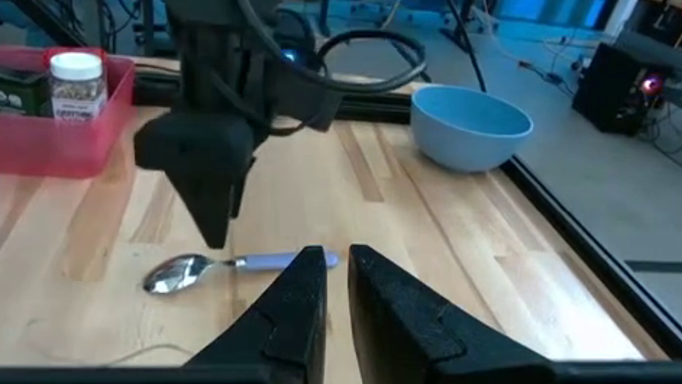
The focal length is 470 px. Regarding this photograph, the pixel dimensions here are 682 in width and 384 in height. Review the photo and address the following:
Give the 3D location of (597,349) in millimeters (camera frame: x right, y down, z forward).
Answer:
(203, 126, 393)

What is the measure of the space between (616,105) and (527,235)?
3137 mm

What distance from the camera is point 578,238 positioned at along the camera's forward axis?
50.4 cm

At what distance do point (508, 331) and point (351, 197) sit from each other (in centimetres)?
20.4

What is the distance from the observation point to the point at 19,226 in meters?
0.381

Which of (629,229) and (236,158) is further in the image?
(629,229)

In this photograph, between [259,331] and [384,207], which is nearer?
[259,331]

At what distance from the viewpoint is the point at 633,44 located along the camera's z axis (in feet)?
10.858

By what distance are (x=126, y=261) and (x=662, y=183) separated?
122.71 inches

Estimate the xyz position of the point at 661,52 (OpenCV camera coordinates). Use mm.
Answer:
(2037, -889, 3186)

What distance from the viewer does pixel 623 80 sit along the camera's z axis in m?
3.134

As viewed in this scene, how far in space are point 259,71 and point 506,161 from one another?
41.9cm

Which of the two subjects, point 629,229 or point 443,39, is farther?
point 443,39

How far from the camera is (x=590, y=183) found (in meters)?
2.630

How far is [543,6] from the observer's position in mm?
4830

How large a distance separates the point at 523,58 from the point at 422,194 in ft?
14.374

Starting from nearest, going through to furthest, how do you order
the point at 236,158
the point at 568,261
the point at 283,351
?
the point at 283,351
the point at 236,158
the point at 568,261

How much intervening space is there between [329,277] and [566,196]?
2344 millimetres

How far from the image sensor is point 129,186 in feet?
1.504

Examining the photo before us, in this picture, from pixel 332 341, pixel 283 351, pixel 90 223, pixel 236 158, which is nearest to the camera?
pixel 283 351

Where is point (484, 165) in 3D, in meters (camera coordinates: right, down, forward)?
(0.170, -0.031, 0.582)

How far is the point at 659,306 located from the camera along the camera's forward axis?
0.428 meters

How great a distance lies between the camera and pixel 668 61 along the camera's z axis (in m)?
3.118
